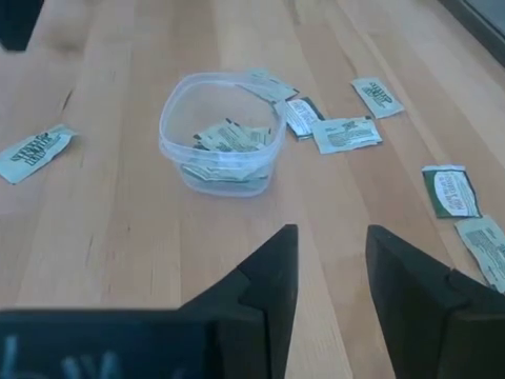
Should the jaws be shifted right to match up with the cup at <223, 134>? no
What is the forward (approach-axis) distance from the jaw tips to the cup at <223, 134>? 6.0 inches
